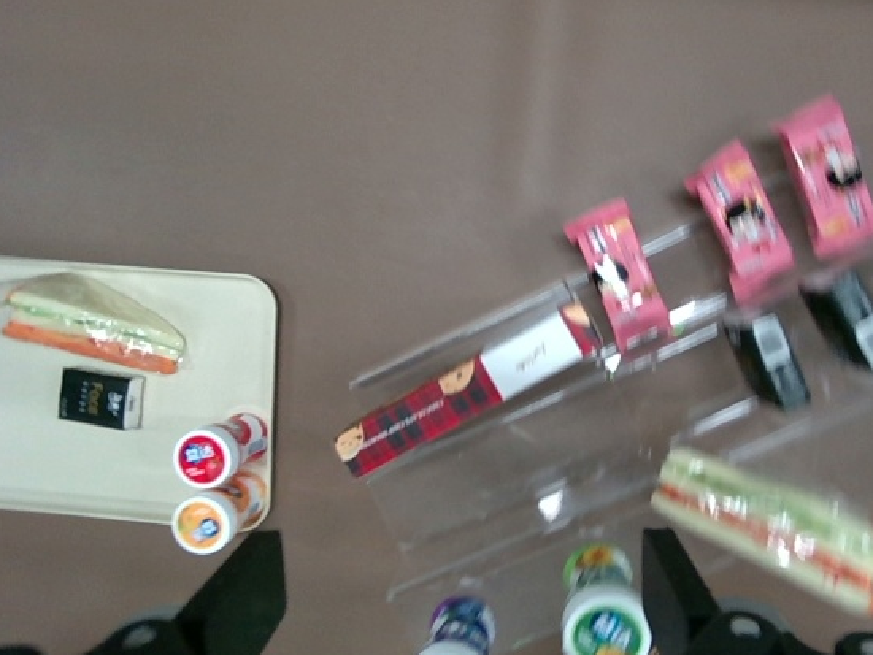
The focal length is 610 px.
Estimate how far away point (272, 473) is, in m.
0.631
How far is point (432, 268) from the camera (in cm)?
60.6
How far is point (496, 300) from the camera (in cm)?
60.3
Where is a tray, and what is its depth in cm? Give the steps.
Position in the image: (53, 465)
Endpoints: (125, 519), (136, 268)
Span in the image = sqrt((136 - 125)**2 + (519 - 268)**2) = 251 px
Physical span ~ 26.8 cm
Distance from the camera = focal length * physical span / span in the image = 610 * 26.8 / 251 = 65.1 cm
